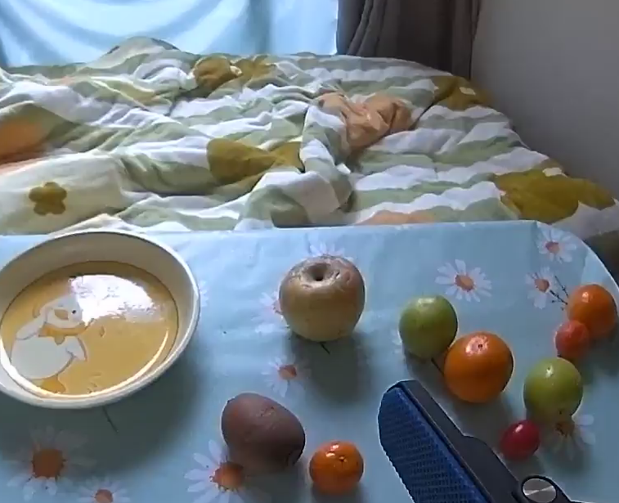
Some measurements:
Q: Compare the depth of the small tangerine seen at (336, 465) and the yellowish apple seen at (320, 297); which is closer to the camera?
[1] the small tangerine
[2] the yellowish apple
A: [1]
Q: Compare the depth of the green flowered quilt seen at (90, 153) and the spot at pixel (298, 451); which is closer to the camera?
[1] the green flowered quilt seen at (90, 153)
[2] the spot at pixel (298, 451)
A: [2]
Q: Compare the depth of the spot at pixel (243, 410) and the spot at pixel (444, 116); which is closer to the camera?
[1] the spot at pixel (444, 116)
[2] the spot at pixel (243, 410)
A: [2]
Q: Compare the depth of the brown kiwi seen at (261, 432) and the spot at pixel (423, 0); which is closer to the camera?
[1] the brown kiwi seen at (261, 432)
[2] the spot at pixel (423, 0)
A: [1]
